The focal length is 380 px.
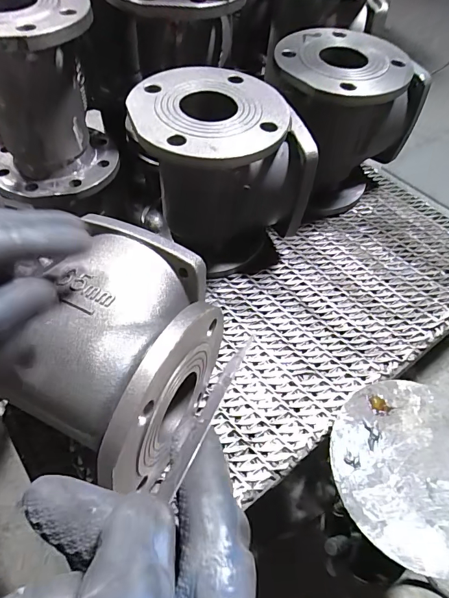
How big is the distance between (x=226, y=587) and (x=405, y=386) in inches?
13.17

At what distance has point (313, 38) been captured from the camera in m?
0.520

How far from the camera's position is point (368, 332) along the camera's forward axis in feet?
1.620

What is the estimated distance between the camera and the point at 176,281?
1.202 feet

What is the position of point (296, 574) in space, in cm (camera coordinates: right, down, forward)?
(9.2, 35.3, 49.3)

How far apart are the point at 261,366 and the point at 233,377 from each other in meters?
0.037

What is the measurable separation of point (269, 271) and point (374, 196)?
0.802ft

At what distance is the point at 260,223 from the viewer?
51.4 centimetres

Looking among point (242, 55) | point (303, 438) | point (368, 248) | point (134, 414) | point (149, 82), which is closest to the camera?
point (134, 414)

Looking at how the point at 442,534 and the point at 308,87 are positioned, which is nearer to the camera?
the point at 442,534

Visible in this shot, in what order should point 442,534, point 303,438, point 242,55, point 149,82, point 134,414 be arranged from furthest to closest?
point 242,55 → point 149,82 → point 303,438 → point 442,534 → point 134,414

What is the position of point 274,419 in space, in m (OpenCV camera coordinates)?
(0.055, 0.133, 0.423)

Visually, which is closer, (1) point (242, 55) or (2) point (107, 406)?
(2) point (107, 406)

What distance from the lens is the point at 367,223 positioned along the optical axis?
0.608m

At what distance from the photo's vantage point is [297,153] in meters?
0.442

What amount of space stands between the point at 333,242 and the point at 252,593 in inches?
20.18

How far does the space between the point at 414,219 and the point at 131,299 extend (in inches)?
19.24

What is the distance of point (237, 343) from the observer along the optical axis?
0.479 meters

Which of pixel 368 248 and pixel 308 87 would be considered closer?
pixel 308 87

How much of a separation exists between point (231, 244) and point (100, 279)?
276 mm

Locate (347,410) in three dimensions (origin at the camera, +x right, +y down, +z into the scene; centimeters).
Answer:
(12.3, 11.2, 38.6)

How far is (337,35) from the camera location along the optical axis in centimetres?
52.4

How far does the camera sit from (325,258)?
1.861 ft
